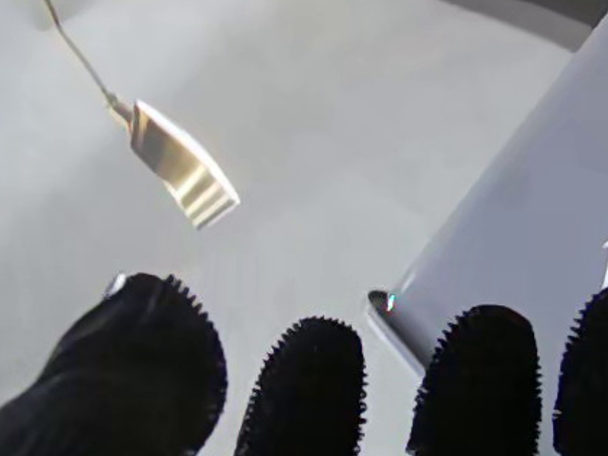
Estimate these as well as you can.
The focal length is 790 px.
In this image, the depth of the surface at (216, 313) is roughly 0.810 meters.
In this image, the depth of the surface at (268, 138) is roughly 0.832 meters.
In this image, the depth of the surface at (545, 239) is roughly 0.287 meters.
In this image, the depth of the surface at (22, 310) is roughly 0.997 meters.
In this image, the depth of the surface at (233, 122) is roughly 0.865 meters.
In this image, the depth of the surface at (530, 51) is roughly 0.648 meters.
